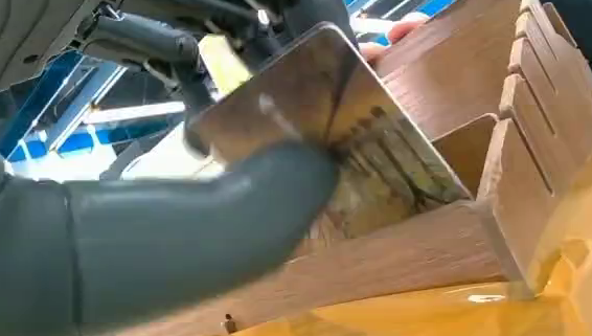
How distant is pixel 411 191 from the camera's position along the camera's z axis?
95 mm

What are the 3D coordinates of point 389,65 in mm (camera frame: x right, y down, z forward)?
(50, -55, 238)

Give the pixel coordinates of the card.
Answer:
(323, 113)

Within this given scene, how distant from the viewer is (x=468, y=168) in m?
0.113

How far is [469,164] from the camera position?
113 mm

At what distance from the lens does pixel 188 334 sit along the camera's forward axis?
0.549 feet

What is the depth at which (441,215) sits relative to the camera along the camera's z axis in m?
0.089

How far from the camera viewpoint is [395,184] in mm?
96

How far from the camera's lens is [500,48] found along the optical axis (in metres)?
0.197

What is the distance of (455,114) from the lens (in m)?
0.214
